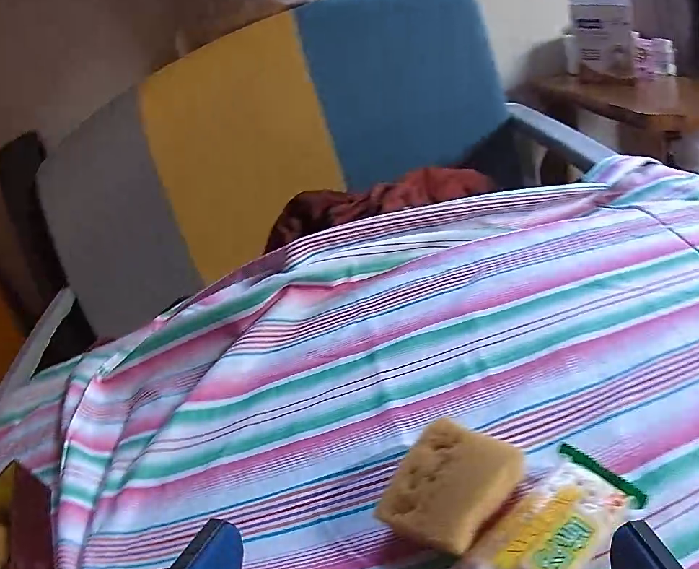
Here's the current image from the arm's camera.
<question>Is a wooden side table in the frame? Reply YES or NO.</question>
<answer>YES</answer>
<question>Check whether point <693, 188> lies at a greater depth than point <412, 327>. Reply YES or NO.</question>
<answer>YES</answer>
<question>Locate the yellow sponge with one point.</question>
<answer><450, 494></answer>
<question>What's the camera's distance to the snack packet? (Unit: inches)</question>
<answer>6.6 in</answer>
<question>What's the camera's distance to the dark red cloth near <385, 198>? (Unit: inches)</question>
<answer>24.0 in</answer>
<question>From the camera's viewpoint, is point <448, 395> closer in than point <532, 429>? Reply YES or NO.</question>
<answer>NO</answer>
